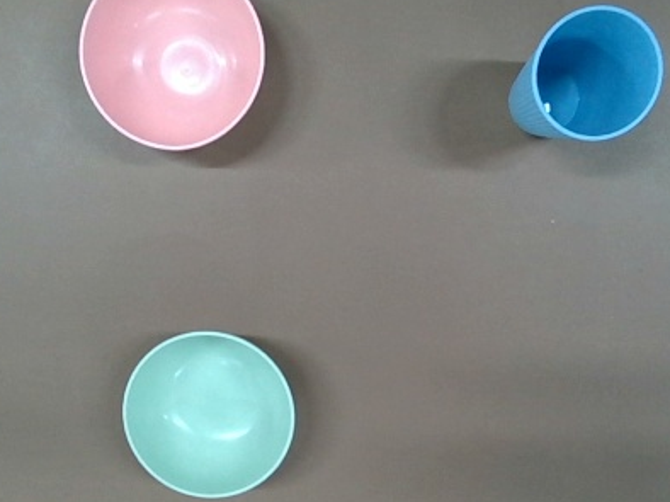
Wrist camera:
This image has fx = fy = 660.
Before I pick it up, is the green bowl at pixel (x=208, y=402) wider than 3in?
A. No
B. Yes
B

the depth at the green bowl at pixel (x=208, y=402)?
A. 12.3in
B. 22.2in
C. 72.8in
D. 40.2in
B

